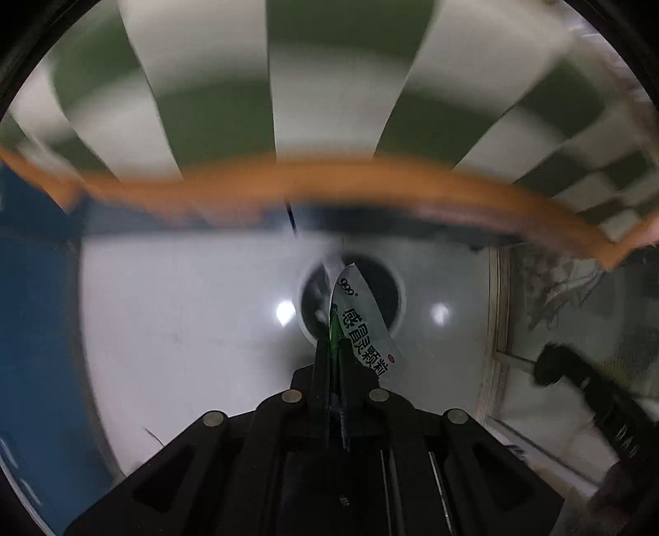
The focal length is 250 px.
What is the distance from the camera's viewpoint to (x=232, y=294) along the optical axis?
0.796 meters

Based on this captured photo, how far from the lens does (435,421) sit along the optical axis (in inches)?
2.55

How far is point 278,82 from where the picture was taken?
10.1 centimetres

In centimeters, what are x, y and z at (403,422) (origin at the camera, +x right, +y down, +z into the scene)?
(2.0, 4.1, 6.2)

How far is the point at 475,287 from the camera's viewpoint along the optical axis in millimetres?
855

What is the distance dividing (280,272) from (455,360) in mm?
722

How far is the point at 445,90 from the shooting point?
0.335 ft

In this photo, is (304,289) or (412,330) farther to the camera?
(412,330)

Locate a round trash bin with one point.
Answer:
[389, 297]

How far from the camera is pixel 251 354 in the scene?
799mm

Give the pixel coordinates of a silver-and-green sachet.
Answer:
[365,330]

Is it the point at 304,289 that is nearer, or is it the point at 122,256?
the point at 304,289

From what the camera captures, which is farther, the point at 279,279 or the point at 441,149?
the point at 279,279

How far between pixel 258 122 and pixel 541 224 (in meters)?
0.351

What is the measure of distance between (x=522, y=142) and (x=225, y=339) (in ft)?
2.922

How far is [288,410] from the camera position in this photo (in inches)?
2.75

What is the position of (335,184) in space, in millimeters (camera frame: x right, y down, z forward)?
(3, -78, 195)

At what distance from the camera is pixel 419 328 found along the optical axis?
33.03 inches

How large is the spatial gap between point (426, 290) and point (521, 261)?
426 mm
